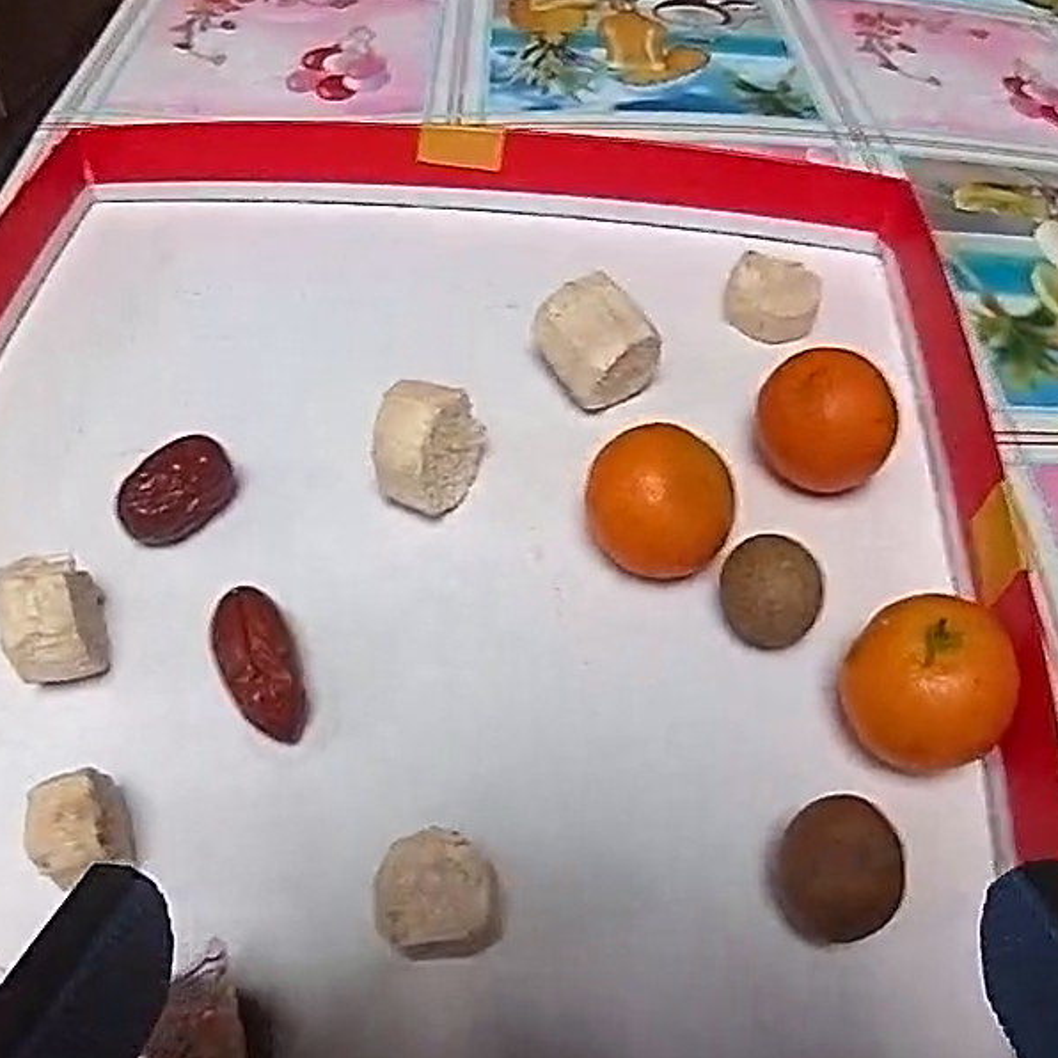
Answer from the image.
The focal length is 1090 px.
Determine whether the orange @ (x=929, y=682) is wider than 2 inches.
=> no
